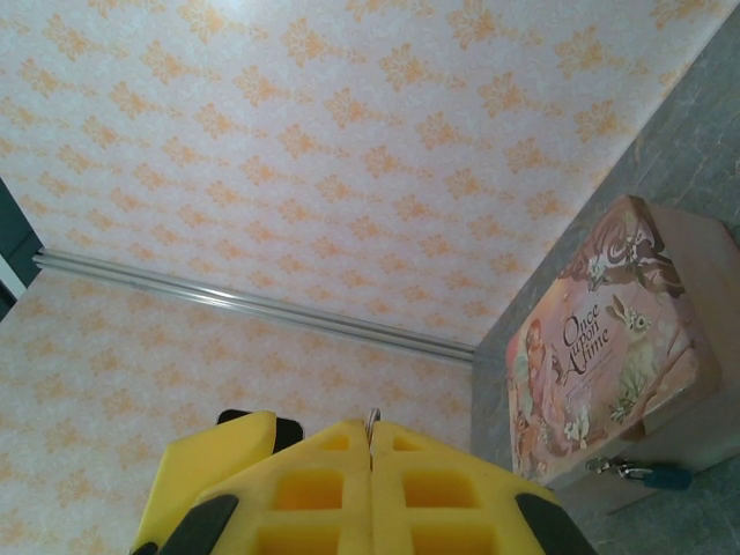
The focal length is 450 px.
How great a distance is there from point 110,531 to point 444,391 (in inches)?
24.82

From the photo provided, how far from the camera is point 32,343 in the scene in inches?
33.27

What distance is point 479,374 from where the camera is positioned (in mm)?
877

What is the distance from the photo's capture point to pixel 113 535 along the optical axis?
2.274 ft

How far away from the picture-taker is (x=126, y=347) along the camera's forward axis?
874 millimetres

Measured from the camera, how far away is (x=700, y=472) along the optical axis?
0.334 m

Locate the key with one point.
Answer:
[371, 414]

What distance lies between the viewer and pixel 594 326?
1.197ft

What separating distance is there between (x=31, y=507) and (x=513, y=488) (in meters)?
0.904

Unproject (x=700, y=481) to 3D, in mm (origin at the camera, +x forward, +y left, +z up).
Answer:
(332, -241, -154)

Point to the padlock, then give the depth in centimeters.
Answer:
(657, 475), 33.2 centimeters

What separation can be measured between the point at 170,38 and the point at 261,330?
0.571 m

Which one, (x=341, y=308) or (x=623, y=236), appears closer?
(x=623, y=236)

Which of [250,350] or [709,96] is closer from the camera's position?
[709,96]

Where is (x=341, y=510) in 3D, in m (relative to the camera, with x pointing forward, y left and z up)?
(0.062, 0.005, -0.032)

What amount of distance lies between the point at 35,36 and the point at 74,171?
237 millimetres

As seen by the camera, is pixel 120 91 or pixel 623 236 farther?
pixel 120 91

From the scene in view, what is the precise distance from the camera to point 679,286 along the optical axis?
0.971ft

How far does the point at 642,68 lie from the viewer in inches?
19.53
